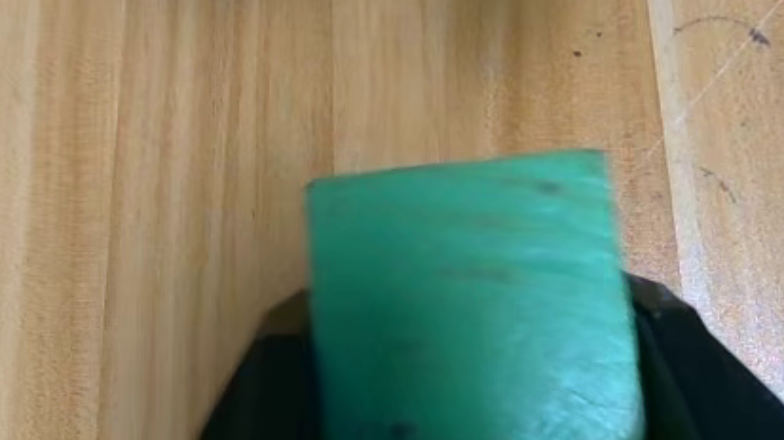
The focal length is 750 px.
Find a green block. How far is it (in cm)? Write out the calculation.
Location: (471, 321)
Opposite edges: (314, 336), (630, 301)
Span in the image = sqrt((630 - 314)^2 + (336 - 301)^2) = 318 px
True span: about 4.2 cm
Distance from the camera = focal length * true span / span in the image = 750 * 4.2 / 318 = 9.9 cm
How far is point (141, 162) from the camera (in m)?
0.193
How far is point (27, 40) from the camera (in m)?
0.205
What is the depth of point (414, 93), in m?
0.189
